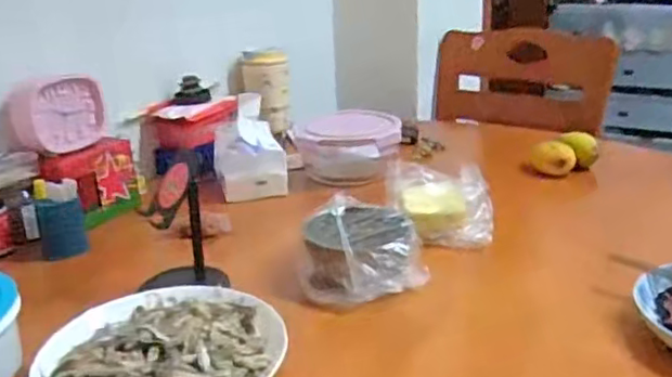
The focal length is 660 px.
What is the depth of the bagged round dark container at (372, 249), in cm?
71.4
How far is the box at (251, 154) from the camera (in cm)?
101.7
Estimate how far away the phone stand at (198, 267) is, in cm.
68.7
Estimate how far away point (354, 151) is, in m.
0.984
